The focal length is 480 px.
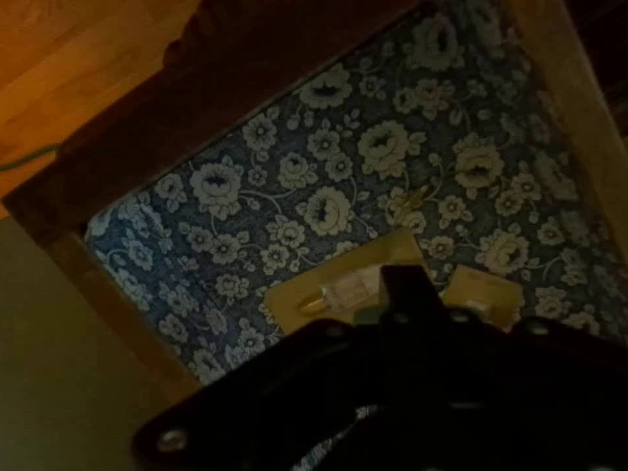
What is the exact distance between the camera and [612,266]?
0.570 ft

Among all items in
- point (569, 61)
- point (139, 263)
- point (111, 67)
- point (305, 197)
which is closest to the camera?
point (569, 61)

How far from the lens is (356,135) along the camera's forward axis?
0.660 feet

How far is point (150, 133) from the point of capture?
14.8cm

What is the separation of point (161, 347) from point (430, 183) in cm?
12.7

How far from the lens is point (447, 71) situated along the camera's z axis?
0.636ft

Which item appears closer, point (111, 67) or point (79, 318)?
point (79, 318)

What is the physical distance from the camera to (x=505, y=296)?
0.729 feet

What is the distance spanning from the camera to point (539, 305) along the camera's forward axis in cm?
22.5

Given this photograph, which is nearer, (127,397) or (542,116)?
(542,116)

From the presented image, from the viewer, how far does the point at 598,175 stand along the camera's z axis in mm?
152

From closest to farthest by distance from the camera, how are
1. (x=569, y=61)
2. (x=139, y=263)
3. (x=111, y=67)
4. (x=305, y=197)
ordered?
(x=569, y=61)
(x=139, y=263)
(x=305, y=197)
(x=111, y=67)

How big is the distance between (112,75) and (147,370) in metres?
1.041

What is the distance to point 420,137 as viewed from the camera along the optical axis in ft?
0.661

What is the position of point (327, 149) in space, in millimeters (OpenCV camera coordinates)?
(6, -36, 203)

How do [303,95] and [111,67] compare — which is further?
[111,67]

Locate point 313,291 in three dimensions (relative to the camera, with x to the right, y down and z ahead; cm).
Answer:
(0.0, 2.6, 22.0)

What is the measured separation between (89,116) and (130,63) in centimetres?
15.3

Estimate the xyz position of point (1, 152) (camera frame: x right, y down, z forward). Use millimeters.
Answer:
(-718, -192, 1113)

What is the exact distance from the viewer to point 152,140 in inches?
5.84

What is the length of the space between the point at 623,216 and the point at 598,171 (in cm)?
1.8

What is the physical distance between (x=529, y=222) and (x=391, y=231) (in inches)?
2.43
